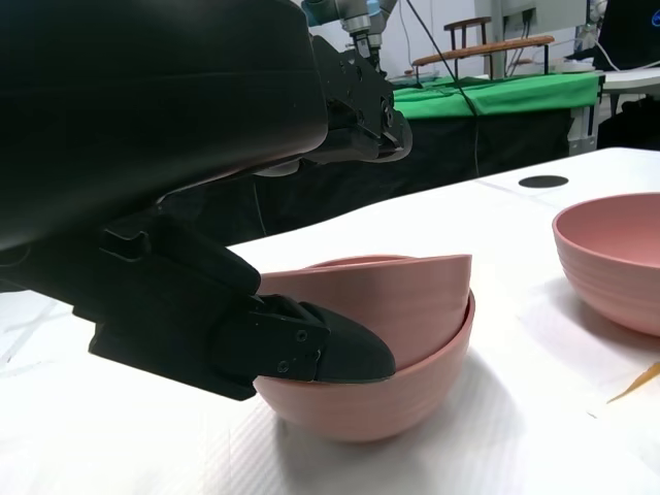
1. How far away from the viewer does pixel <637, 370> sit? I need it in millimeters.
209
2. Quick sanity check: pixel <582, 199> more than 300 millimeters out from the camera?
yep
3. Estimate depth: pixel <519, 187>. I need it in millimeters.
540
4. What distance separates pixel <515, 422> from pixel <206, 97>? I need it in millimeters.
197
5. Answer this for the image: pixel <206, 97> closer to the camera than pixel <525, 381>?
yep
